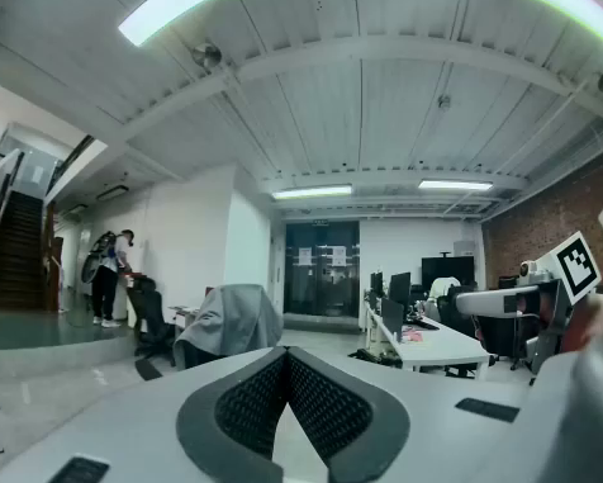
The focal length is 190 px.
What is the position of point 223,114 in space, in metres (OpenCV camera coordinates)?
(-0.841, -1.435, 1.841)

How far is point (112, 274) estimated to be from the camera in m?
2.000

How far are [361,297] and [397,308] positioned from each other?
11.091 feet

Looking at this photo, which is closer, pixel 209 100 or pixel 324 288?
pixel 209 100

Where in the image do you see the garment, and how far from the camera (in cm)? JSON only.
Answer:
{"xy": [224, 318], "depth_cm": 63.0}

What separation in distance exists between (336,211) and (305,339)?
2.960m

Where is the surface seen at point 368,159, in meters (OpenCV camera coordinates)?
(0.993, -1.224, 2.699)

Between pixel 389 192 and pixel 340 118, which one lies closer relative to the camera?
pixel 340 118

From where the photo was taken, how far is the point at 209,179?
2742 millimetres

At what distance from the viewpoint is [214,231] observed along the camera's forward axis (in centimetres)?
251.3

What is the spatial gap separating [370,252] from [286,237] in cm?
217.9

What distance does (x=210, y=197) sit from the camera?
2660 mm

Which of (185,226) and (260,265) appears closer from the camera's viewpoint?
(185,226)

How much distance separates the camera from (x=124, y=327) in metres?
1.996

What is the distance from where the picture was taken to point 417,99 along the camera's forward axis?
1575mm

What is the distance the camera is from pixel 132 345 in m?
1.795

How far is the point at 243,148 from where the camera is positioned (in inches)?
97.38

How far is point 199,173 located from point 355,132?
2.422 metres
